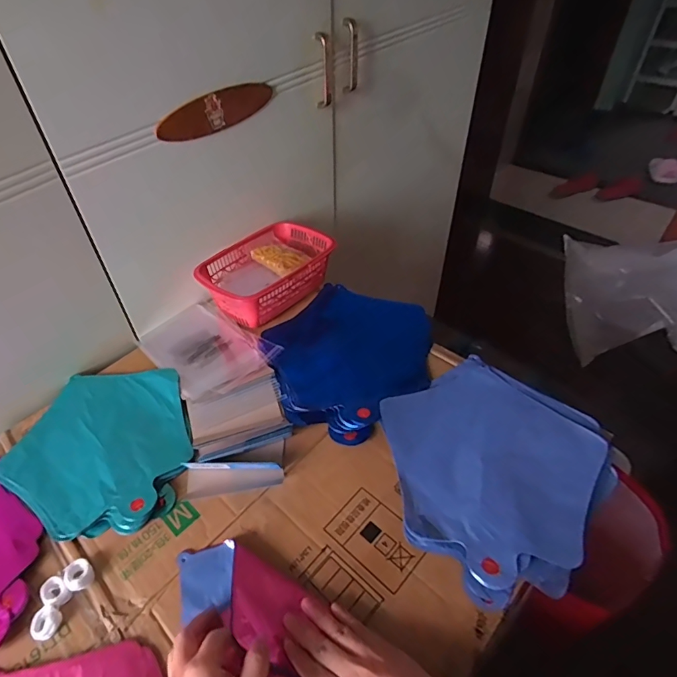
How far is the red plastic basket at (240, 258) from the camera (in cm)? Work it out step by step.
Endpoints: (216, 304), (330, 236)
Actual size ≈ 21.9 cm
Size in the image = sqrt((330 - 216)^2 + (304 - 236)^2) = 133 px
Focal length ≈ 450 px
Depth = focal length * actual size / size in the image = 450 * 21.9 / 133 = 74.1 cm
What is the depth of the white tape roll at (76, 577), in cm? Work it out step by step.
Endpoints: (65, 585), (92, 566)
Actual size ≈ 3.3 cm
Size in the image = sqrt((92 - 65)^2 + (585 - 566)^2) = 33 px
Depth = focal length * actual size / size in the image = 450 * 3.3 / 33 = 45.0 cm
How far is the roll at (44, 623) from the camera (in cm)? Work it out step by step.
Endpoints: (54, 606), (35, 641)
Actual size ≈ 3.8 cm
Size in the image = sqrt((54 - 35)^2 + (641 - 606)^2) = 40 px
Depth = focal length * actual size / size in the image = 450 * 3.8 / 40 = 42.8 cm
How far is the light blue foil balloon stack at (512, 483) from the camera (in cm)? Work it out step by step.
Endpoints: (478, 358), (478, 607)
Actual size ≈ 27.8 cm
Size in the image = 607 - 358 = 249 px
Depth = focal length * actual size / size in the image = 450 * 27.8 / 249 = 50.2 cm
